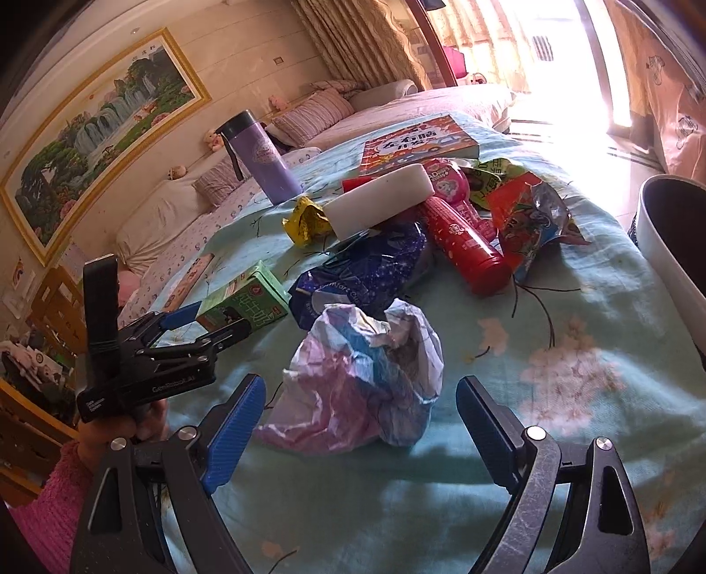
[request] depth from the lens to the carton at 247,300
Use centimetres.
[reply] approximately 23.2 centimeters
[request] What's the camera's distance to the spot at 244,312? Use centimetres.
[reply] approximately 23.8 centimeters
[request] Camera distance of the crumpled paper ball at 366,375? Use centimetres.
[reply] approximately 9.9 centimeters
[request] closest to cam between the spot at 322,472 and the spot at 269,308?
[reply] the spot at 322,472
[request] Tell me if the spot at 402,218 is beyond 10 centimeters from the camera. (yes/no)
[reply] yes
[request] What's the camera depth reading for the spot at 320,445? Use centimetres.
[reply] approximately 9.8 centimeters
